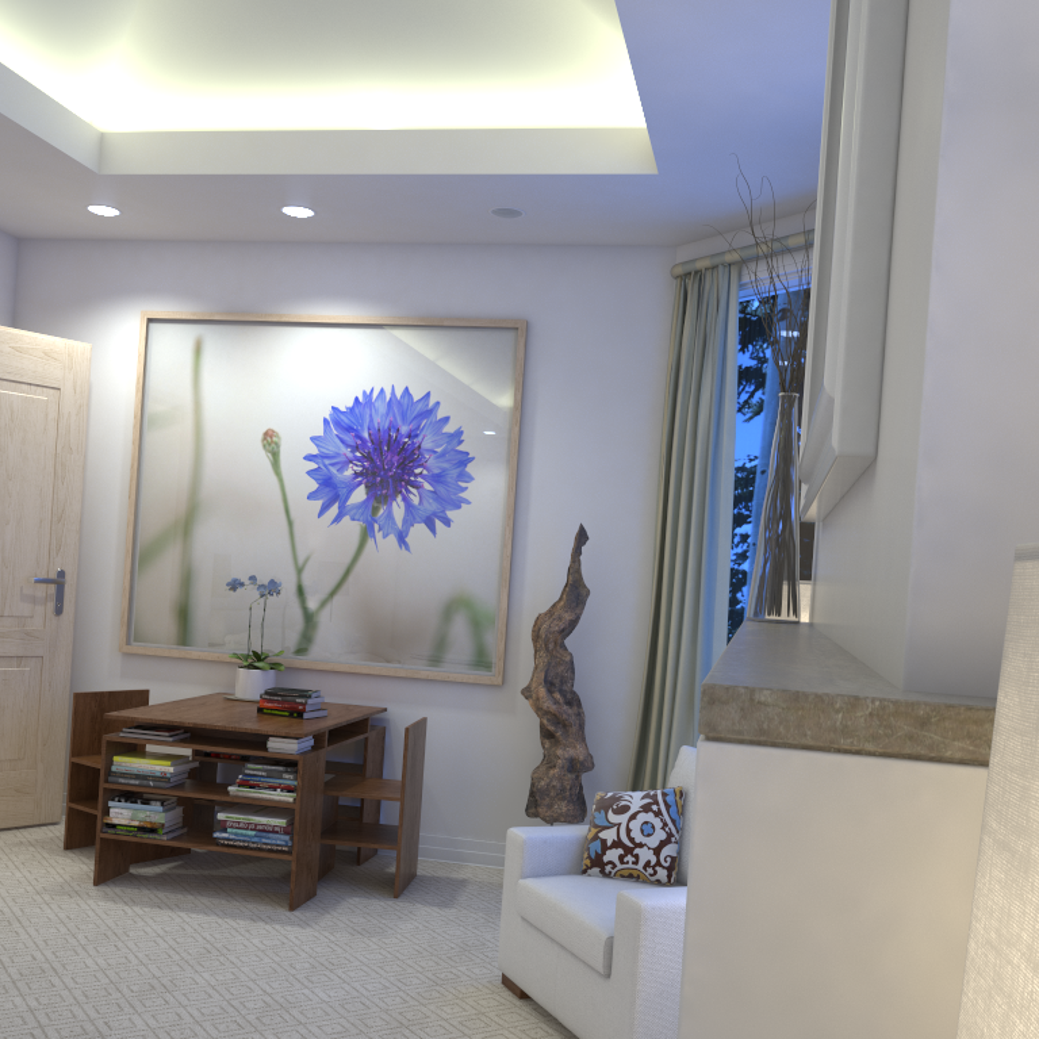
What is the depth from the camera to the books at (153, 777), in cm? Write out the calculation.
Edges: (108, 776), (186, 778)
Physical span parallel to the image plane ≈ 27.7 cm
Span in pixels = √((186 − 108)² + (778 − 776)²) = 78 px
Focal length ≈ 1200 px
Depth = focal length × physical span ÷ span in pixels = 1200 × 27.7 ÷ 78 = 426.2 cm
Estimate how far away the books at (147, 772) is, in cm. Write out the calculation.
Edges: (110, 771), (187, 775)
Physical span parallel to the image plane ≈ 27.3 cm
Span in pixels = √((187 − 110)² + (775 − 771)²) = 77 px
Depth = focal length × physical span ÷ span in pixels = 1200 × 27.3 ÷ 77 = 425.5 cm
